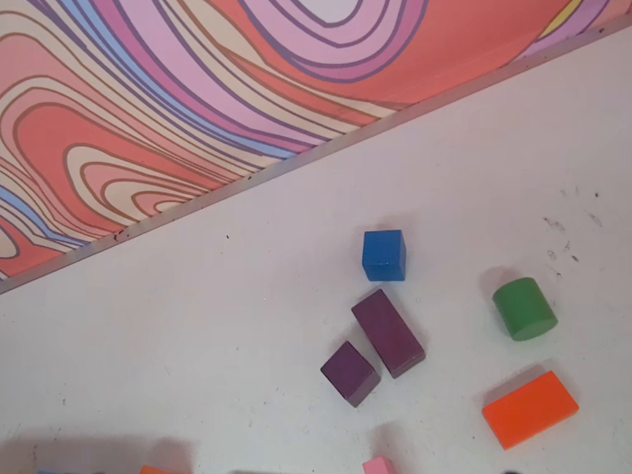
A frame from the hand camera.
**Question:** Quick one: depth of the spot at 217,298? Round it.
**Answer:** Approximately 41 centimetres.

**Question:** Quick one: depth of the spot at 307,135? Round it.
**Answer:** Approximately 48 centimetres.

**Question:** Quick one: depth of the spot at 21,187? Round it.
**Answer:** Approximately 46 centimetres.

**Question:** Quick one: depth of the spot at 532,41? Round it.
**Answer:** Approximately 44 centimetres.

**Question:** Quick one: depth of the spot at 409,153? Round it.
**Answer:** Approximately 42 centimetres.

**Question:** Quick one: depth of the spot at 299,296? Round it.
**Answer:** Approximately 38 centimetres.

